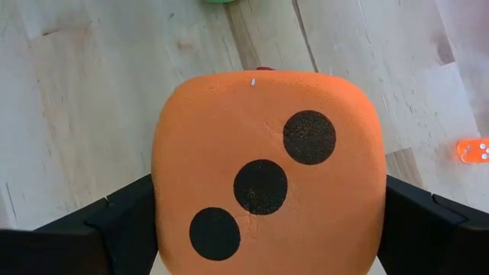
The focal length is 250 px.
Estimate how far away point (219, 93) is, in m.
0.078
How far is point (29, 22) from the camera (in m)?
0.162
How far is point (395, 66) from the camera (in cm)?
15.6
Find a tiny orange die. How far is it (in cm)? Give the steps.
Location: (474, 150)
Opposite edges: (471, 138), (471, 163)
Apparent span = 163 - 138 = 25 px
True span: about 1.5 cm
Depth = focal length * true span / apparent span = 250 * 1.5 / 25 = 15.0 cm
